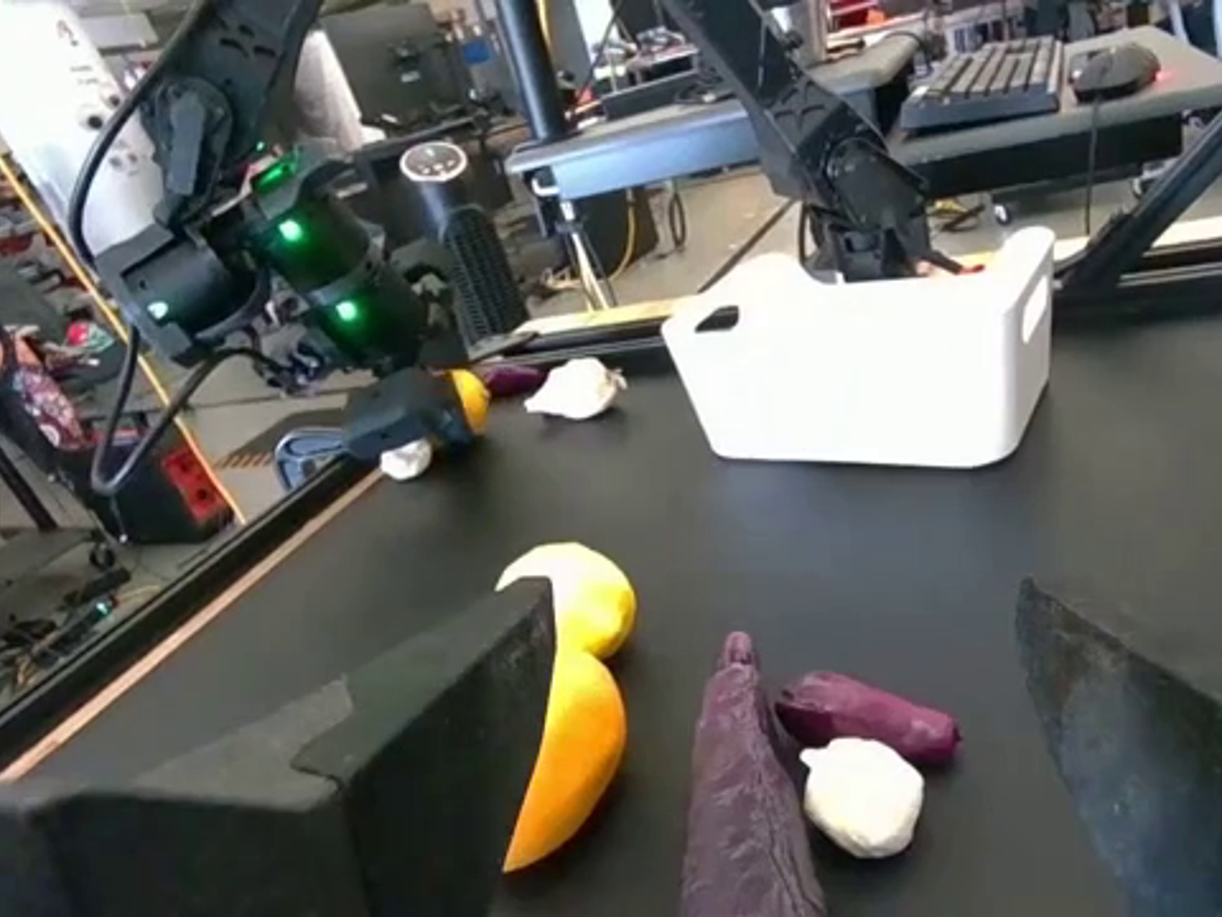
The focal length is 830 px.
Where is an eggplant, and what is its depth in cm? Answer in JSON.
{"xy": [828, 704], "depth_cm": 26.8}
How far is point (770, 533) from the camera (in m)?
0.411
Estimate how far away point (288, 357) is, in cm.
52.6
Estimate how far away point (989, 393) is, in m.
0.397
